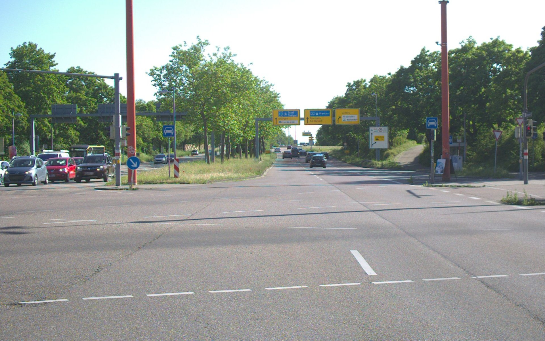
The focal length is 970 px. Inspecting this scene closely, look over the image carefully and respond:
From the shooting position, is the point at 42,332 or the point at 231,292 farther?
the point at 231,292

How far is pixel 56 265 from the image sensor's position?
13519mm

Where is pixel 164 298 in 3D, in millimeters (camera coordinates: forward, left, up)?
(10699, 1170, -1434)

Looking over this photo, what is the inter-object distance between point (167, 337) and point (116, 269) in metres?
4.83

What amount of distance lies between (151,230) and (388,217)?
22.1ft

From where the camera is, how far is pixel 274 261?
1413cm

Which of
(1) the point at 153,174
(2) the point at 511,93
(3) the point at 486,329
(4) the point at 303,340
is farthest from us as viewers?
(2) the point at 511,93

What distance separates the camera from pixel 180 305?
10.1 m

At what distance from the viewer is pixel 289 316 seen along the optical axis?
31.7 feet

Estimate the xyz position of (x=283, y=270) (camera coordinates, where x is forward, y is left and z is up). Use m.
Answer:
(12.98, -0.18, -1.37)

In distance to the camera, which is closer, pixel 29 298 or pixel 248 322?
pixel 248 322

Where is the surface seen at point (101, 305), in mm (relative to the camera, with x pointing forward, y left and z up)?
(10177, 1771, -1434)

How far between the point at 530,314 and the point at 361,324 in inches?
73.2

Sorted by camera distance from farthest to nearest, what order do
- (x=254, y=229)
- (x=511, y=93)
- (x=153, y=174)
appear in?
1. (x=511, y=93)
2. (x=153, y=174)
3. (x=254, y=229)

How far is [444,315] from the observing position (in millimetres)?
9604

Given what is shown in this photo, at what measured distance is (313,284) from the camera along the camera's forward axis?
1179cm

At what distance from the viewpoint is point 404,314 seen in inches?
379

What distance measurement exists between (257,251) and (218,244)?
143 centimetres

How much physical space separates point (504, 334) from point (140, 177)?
40402 mm

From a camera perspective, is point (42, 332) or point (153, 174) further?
point (153, 174)

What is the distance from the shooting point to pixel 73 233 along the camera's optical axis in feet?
62.4

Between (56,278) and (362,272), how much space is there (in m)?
3.98

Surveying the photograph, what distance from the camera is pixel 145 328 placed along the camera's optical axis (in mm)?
8894
